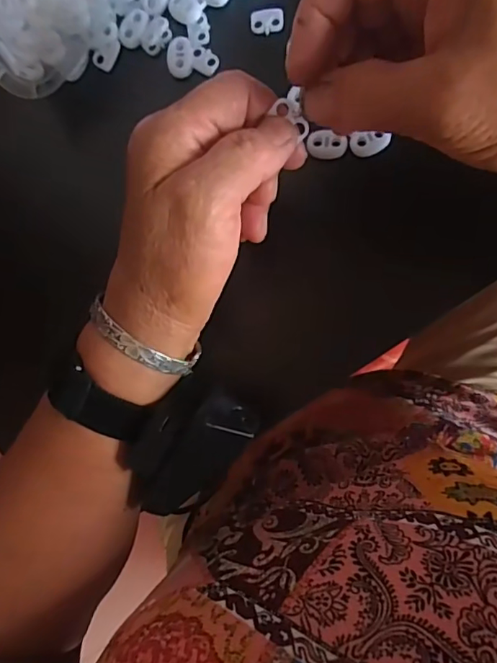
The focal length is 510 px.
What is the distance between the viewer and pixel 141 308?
0.704 feet

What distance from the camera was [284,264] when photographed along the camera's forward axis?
0.395m

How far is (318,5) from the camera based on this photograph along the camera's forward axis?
18.5 centimetres

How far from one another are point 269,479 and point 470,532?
0.144 meters

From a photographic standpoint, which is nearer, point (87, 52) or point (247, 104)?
point (247, 104)

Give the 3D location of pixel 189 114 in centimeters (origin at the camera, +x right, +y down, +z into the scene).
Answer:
(-2.3, -8.4, 20.5)

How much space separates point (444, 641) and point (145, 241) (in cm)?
18.2

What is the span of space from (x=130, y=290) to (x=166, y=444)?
0.227 feet

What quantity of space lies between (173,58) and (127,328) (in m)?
0.180

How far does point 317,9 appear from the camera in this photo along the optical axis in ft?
0.610

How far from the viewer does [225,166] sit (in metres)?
0.197

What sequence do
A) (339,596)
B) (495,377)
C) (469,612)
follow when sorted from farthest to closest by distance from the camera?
1. (495,377)
2. (339,596)
3. (469,612)

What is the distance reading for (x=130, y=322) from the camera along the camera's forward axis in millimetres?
218

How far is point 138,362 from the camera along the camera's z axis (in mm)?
221

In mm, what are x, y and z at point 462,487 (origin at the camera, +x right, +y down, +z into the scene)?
(100, 73, 232)

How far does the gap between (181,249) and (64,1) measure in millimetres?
182

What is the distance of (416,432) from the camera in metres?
0.329

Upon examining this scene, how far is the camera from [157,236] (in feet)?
0.654

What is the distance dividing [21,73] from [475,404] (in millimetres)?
358

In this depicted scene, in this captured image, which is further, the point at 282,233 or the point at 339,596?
the point at 282,233

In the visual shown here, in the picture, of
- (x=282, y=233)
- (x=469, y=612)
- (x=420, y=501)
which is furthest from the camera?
(x=282, y=233)

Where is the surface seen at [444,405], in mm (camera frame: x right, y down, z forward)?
(142, 54, 362)

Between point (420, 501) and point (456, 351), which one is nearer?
point (420, 501)
